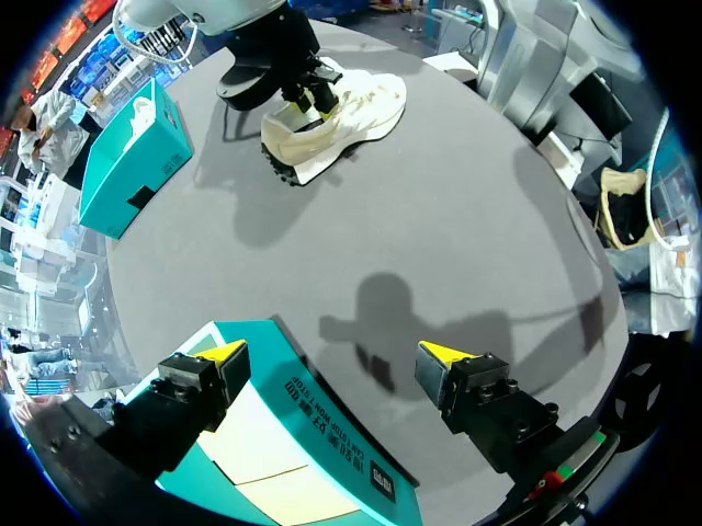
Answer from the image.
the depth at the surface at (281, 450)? 25.8 cm
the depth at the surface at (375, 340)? 29.2 cm
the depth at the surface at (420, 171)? 33.5 cm
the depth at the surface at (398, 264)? 30.9 cm
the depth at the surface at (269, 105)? 40.2 cm
